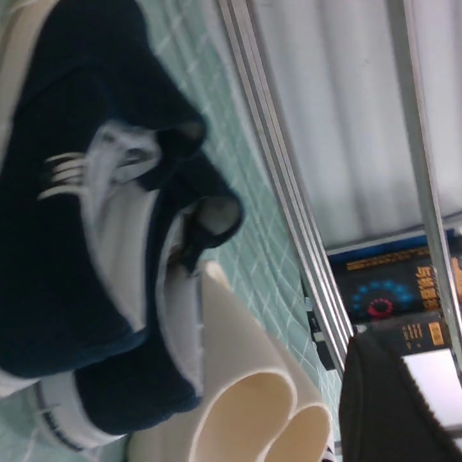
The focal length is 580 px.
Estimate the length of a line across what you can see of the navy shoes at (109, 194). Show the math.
Real size ≈ 18.0 cm
Edge pixels: (37, 399), (158, 59)
Size in pixels = sqrt((158 - 37)^2 + (399 - 59)^2) = 361 px
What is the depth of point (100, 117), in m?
0.25
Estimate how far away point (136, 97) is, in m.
0.28
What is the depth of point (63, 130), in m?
0.25
